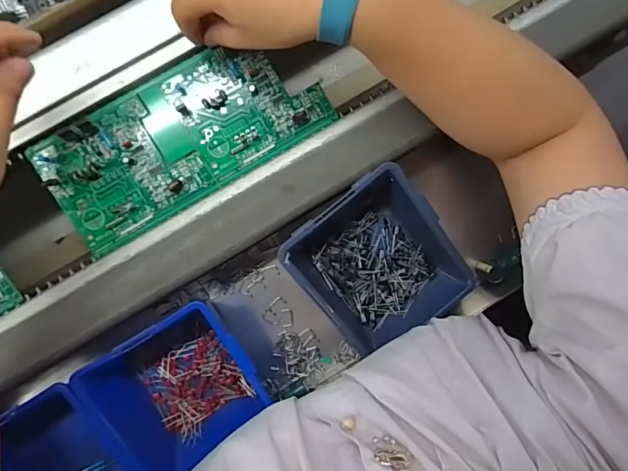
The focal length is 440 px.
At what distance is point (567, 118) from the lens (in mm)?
294

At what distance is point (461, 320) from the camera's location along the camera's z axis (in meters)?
0.338

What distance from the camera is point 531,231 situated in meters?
0.294

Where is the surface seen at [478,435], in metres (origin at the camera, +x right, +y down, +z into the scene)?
(0.092, 0.111, 0.237)

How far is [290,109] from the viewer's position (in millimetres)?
350

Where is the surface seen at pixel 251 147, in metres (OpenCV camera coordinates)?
(-0.049, -0.070, 0.352)

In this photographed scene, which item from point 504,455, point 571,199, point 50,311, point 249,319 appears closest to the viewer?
point 504,455

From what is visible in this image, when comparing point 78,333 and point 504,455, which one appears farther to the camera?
point 78,333

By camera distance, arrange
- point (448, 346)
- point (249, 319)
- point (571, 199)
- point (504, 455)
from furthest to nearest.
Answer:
1. point (249, 319)
2. point (448, 346)
3. point (571, 199)
4. point (504, 455)

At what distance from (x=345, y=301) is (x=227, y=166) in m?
0.158

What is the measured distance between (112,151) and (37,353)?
16.3 cm

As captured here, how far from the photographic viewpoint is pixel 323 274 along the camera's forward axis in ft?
1.309

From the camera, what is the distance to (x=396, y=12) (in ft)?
0.895

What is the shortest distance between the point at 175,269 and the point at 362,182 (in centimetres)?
15.8

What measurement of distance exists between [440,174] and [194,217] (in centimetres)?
27.5

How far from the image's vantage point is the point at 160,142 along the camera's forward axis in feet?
1.142

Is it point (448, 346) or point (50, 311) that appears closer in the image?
point (448, 346)

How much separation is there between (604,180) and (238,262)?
29.8 centimetres

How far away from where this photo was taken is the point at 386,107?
0.345m

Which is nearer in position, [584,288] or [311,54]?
[584,288]

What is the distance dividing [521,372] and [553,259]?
2.81 inches

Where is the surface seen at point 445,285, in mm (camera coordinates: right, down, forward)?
(118, 45, 384)

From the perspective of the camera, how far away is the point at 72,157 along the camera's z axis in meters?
0.347
